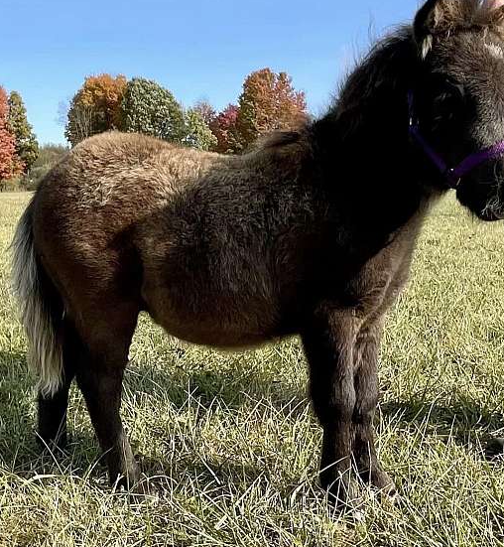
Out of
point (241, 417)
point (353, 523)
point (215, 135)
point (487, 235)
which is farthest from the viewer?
point (215, 135)

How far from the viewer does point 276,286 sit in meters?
2.39

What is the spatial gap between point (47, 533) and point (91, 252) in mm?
1234

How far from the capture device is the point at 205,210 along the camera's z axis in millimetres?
2457

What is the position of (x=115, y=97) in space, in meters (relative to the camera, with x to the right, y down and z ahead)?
(-13.04, -16.79, 50.72)

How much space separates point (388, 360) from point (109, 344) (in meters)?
2.23

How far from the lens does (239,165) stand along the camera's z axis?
2.60 meters

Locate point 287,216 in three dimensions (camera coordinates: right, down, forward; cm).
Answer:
(16, -25, 235)

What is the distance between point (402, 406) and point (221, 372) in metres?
1.31

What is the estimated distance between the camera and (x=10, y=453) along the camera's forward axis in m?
2.92

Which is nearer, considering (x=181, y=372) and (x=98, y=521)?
(x=98, y=521)

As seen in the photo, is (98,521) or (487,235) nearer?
(98,521)

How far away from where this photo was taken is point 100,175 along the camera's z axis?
8.48 ft

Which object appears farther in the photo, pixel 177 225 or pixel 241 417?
pixel 241 417

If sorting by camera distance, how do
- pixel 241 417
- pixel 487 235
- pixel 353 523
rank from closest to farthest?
1. pixel 353 523
2. pixel 241 417
3. pixel 487 235

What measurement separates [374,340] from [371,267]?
20.0 inches

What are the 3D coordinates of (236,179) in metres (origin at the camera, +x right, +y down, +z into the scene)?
(-0.07, -0.45, 2.50)

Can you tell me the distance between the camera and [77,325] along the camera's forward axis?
267 centimetres

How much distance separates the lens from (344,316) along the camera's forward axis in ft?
7.57

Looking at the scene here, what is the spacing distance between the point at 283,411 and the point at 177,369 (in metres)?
1.01

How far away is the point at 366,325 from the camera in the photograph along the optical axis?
2542mm

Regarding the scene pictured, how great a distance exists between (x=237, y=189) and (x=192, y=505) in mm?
1460

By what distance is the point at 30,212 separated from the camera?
283 centimetres
